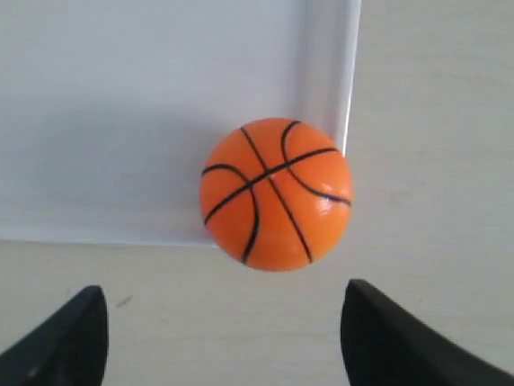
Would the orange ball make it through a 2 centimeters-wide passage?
no
